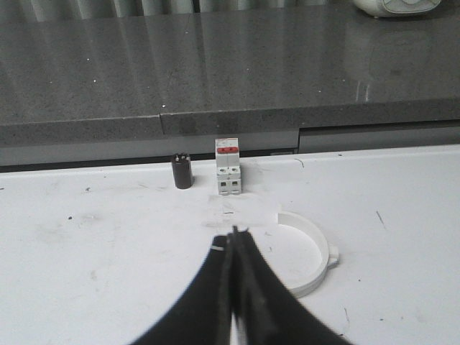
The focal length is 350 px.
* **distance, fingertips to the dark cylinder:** 426 mm
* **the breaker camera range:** 517 mm
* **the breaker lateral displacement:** 6 mm to the left
